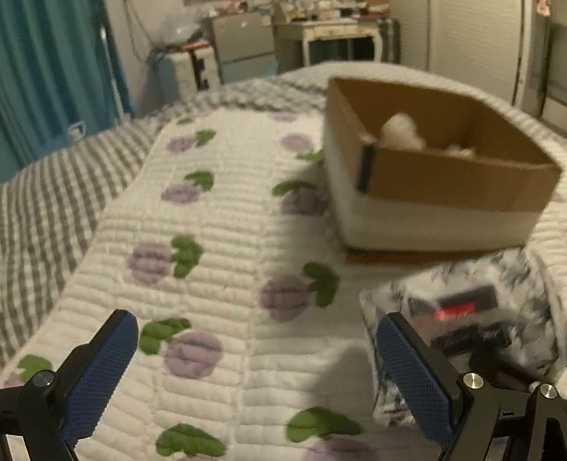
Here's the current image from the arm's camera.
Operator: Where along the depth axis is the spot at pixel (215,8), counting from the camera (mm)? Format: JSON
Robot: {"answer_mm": 1606}
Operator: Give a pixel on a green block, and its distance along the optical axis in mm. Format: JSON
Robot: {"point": null, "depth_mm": null}
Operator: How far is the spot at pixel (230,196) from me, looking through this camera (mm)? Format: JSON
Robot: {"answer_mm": 330}
